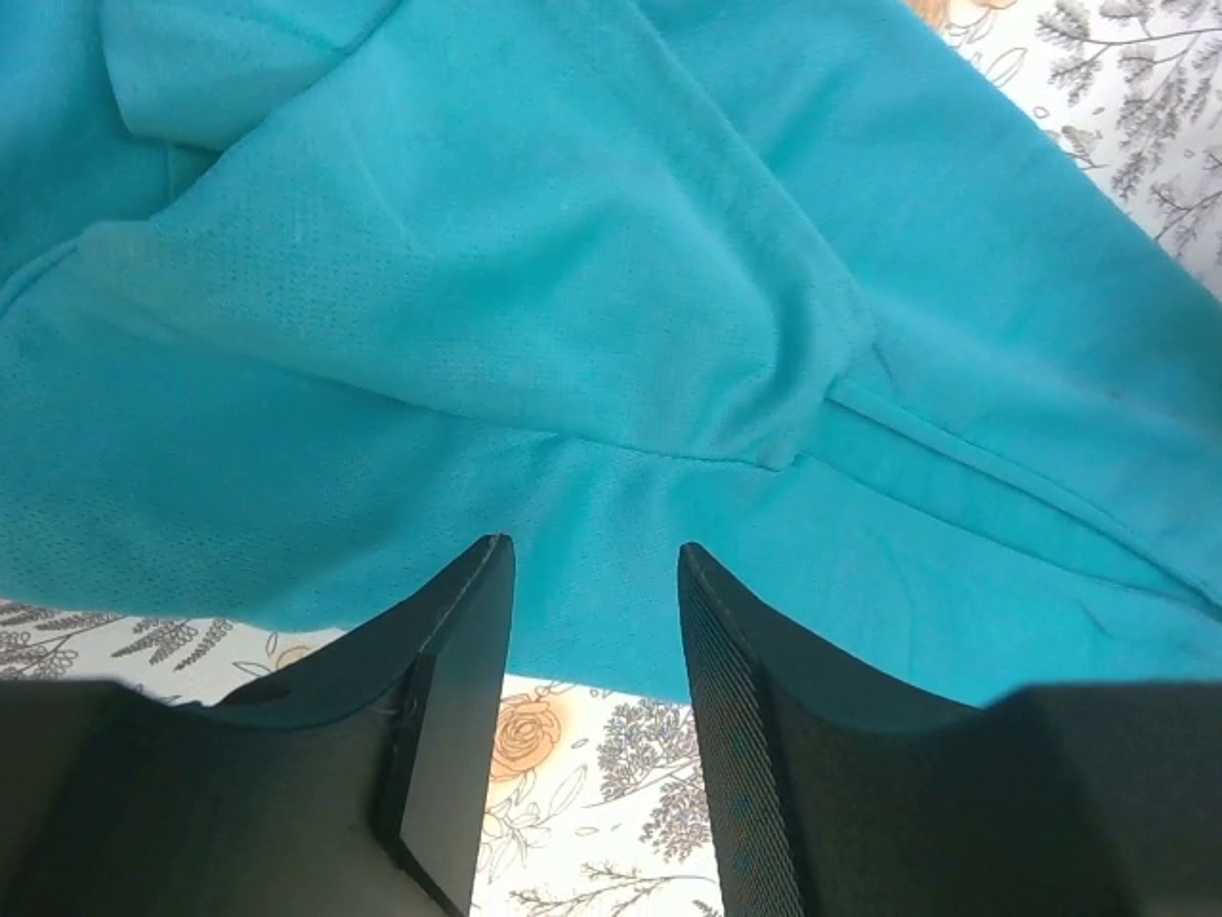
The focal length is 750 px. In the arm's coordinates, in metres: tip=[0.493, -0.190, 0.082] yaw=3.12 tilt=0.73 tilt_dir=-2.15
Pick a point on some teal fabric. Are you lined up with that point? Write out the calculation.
Teal fabric: at (608, 281)
Where the gripper would land if lowered vertically: (496, 476)
Gap right in the image ~ 0.030 m
Gap up in the image ~ 0.051 m
Image right, in the arm's axes = (cos(yaw), sin(yaw)) = (cos(3.12), sin(3.12)) = (-1.000, 0.022)
Image up, in the arm's axes = (-sin(yaw), cos(yaw)) = (-0.022, -1.000)
Move = gap right * image right + gap up * image up = 0.030 * (-1.000, 0.022) + 0.051 * (-0.022, -1.000) = (-0.031, -0.050) m
New position = tip + move = (0.493, -0.190) + (-0.031, -0.050) = (0.462, -0.240) m
Distance to move = sqrt((-0.031)**2 + (-0.050)**2) = 0.059 m
Lined up (within 0.02 m)? 0.059 >= 0.02, so no
